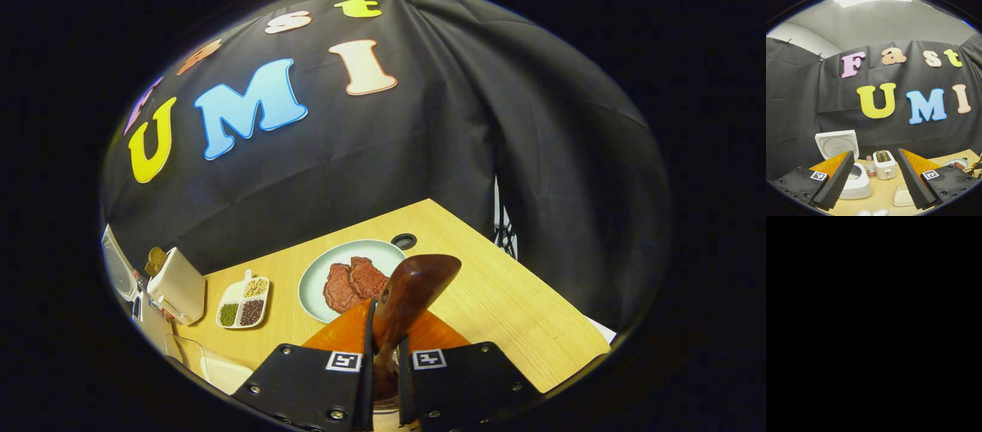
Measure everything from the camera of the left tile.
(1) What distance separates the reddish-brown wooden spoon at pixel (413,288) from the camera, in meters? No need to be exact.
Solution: 0.07 m
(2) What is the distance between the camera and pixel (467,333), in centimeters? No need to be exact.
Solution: 19 cm
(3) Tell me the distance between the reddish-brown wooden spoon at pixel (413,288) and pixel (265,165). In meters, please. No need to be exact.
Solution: 0.56 m
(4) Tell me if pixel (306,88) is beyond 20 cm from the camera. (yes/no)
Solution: yes
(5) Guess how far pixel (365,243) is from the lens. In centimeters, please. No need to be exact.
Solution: 39 cm
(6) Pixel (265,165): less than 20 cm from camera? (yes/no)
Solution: no
